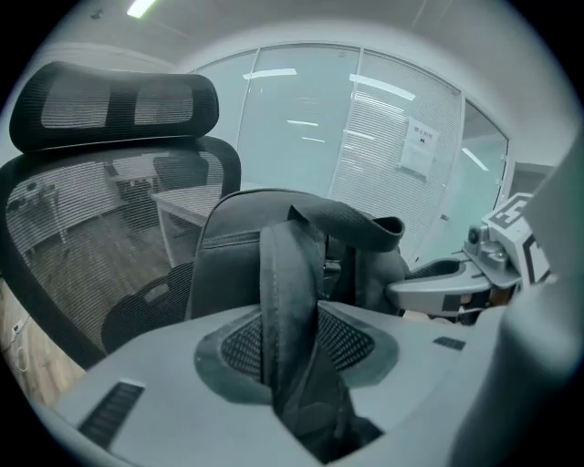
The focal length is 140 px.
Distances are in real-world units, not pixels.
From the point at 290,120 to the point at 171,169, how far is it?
1.273 m

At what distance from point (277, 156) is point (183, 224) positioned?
121.6cm

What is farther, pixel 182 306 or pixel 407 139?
pixel 407 139

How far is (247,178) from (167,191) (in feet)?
4.301

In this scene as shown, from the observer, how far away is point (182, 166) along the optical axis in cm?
20.1

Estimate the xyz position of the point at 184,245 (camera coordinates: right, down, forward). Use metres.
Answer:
(-0.217, 0.024, 0.235)

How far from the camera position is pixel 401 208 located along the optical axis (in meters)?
1.053

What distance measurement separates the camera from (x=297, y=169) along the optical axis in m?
1.204

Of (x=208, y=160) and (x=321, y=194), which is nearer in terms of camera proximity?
(x=208, y=160)

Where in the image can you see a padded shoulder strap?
(291, 273)

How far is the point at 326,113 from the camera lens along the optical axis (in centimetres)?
94.4

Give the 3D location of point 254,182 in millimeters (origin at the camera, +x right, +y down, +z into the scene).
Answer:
(-403, -535, 1361)

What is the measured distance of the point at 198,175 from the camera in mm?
236

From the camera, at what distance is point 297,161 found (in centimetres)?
117.8

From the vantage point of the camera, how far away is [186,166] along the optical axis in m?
0.209

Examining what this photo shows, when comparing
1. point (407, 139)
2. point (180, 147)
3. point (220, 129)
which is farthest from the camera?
point (220, 129)

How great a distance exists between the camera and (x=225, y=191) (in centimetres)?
30.5

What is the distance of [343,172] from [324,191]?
0.791 ft
